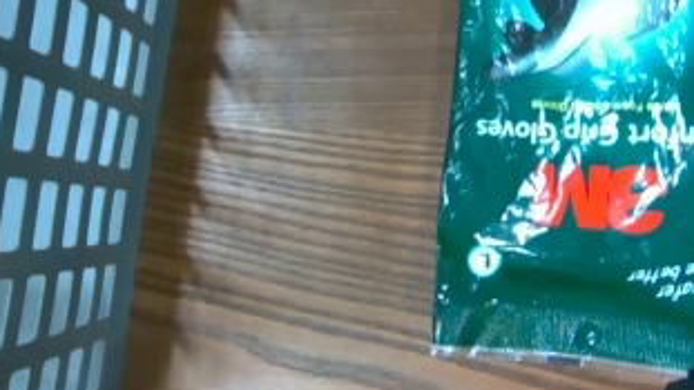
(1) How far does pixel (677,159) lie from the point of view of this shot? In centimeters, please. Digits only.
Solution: 32.5
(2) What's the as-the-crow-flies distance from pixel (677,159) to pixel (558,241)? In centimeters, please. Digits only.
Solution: 6.4
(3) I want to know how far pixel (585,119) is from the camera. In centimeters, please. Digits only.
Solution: 33.6
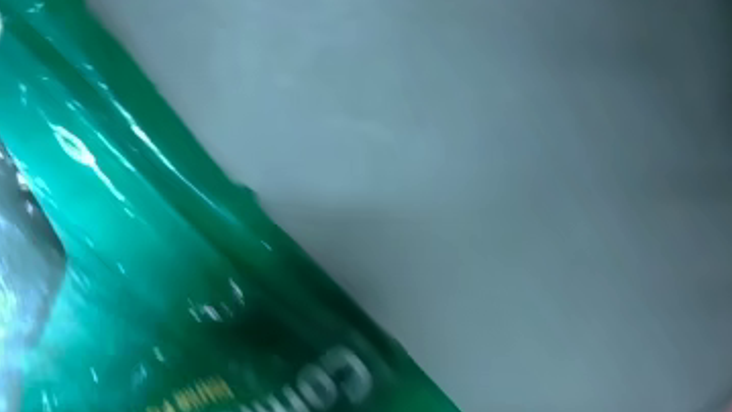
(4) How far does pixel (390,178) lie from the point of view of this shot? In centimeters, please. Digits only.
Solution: 14.5
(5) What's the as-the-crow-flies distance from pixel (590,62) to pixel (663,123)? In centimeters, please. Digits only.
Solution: 2.4
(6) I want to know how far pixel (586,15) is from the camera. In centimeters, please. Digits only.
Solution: 14.2
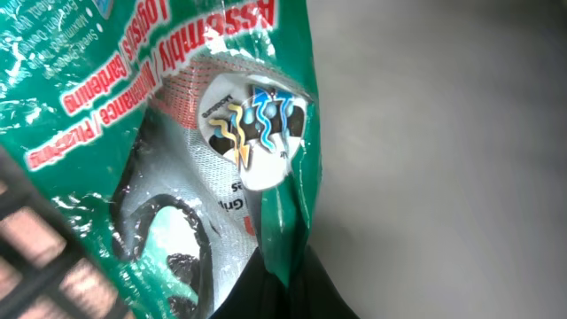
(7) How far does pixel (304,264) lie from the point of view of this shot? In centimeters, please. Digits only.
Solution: 7.7
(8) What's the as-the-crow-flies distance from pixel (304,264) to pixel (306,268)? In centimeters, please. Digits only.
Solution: 0.3
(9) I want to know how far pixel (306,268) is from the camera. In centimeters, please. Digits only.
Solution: 7.4
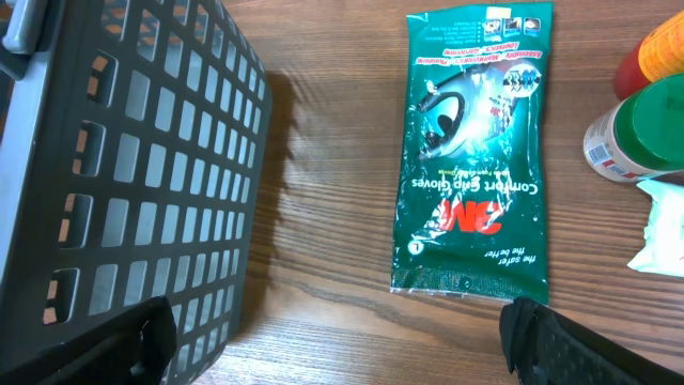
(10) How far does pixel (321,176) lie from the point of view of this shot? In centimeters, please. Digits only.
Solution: 39.1
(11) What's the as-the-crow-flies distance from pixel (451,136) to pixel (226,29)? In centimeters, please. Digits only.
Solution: 22.8
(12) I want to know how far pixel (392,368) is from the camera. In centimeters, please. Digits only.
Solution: 34.8
